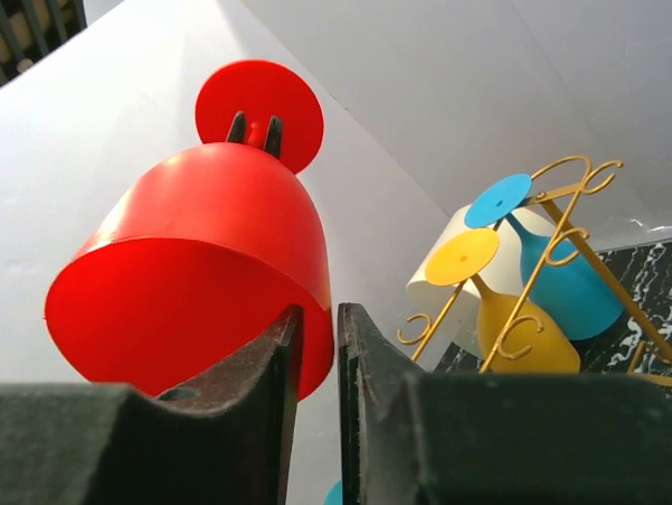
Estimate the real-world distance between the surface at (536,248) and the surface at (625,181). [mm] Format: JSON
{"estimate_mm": 394}
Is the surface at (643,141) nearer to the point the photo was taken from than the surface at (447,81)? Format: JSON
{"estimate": true}
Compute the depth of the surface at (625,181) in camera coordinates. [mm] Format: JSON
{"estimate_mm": 698}
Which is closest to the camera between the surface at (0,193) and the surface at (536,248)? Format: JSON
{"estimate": "surface at (536,248)"}
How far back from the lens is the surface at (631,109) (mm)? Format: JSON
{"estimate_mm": 614}
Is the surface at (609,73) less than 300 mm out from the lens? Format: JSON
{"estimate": false}
